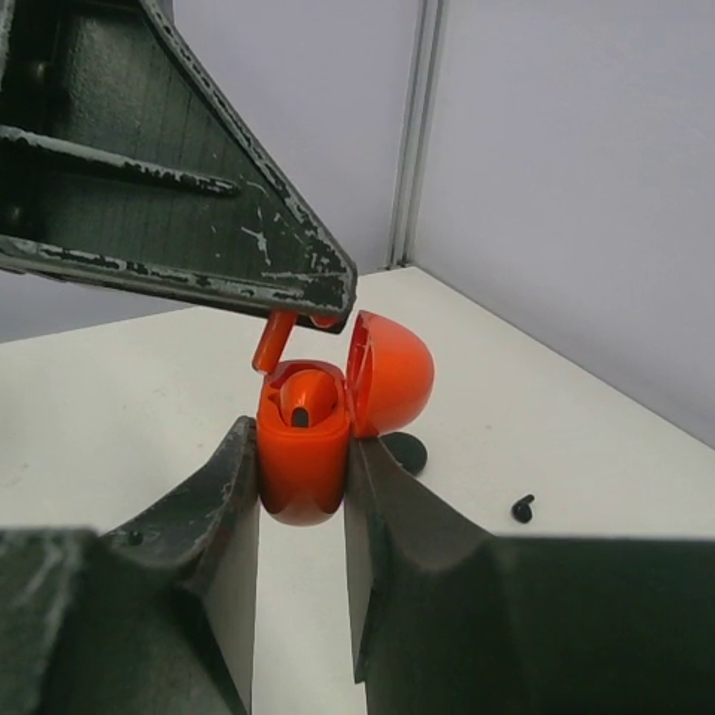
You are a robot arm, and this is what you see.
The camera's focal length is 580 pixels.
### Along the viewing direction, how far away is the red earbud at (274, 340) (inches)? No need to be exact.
It's 5 in away.

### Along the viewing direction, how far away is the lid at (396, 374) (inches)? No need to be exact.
It's 5 in away.

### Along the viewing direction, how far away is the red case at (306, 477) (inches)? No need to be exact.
It's 5 in away.

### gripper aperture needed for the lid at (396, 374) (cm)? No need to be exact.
I'd estimate 2 cm.

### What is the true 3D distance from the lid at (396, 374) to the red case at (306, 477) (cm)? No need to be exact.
I get 3 cm.

